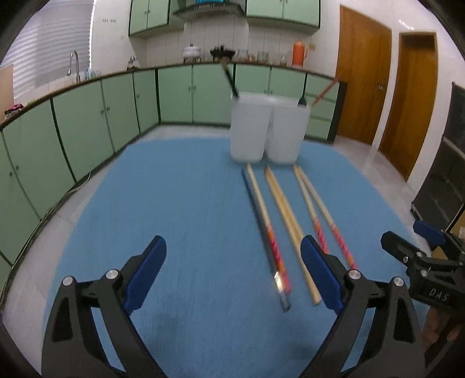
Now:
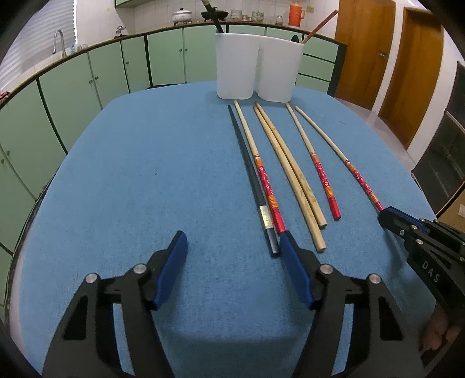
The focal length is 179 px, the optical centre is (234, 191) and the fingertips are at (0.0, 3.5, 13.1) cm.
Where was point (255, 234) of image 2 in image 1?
[269, 294]
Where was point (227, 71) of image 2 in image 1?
[242, 136]
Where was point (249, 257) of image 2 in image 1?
[263, 313]
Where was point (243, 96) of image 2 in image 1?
[255, 158]
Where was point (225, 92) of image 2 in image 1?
[238, 154]
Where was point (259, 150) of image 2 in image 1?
[270, 219]
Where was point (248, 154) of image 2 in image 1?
[262, 224]
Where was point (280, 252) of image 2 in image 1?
[290, 307]
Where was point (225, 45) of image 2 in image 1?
[241, 112]
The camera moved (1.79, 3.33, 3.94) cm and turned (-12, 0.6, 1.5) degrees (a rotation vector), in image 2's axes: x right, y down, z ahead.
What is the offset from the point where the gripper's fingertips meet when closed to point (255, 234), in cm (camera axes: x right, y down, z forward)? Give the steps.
In image 1: (269, 294)
Lens distortion: too large to triangulate
Depth by eye ≈ 12.9 cm
Right of the camera = (x − centre x) × depth / focal length = (255 − 234) × 12.9 / 179 = 1.5 cm
Down from the camera = (y − centre y) × depth / focal length = (234 − 191) × 12.9 / 179 = 3.1 cm
Offset = (right, down, depth) − fingertips = (1.5, 3.1, 12.9) − (0.0, 3.5, 13.1) = (1.5, -0.4, -0.2) cm
Between the fingers? yes
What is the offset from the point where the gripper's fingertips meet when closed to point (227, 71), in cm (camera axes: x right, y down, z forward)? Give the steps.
In image 1: (242, 136)
Lens distortion: too large to triangulate
Depth by eye ≈ 24.5 cm
Right of the camera ≈ -1.1 cm
Down from the camera ≈ -19.6 cm
Offset = (right, down, depth) − fingertips = (-1.1, -19.6, 24.5) − (0.0, 3.5, 13.1) = (-1.1, -23.1, 11.4) cm
Between the fingers? no
